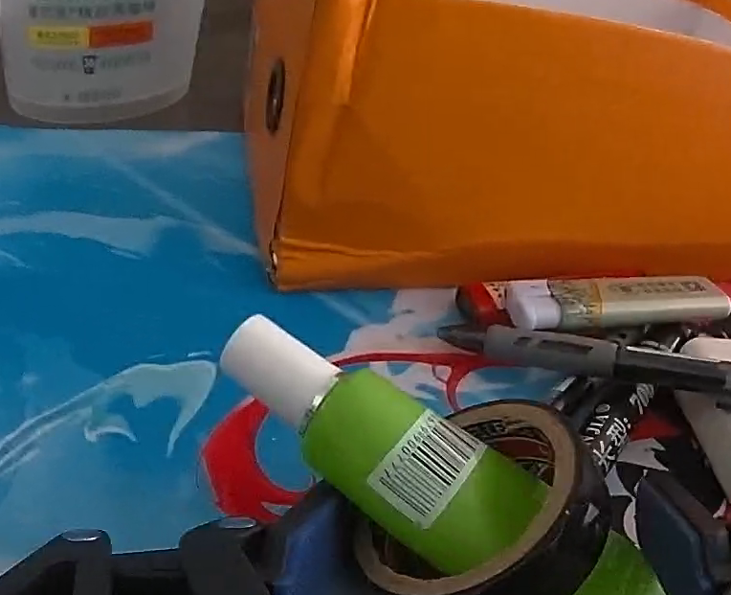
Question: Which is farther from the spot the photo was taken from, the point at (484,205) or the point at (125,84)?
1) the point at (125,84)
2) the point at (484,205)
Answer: 1

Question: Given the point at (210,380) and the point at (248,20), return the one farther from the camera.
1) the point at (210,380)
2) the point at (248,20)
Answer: 2

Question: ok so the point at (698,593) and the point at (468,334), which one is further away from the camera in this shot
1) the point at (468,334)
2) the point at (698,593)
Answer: 1

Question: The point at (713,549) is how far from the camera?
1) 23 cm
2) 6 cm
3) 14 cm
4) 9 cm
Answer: 4

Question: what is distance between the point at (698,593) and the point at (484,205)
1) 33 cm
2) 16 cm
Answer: 2

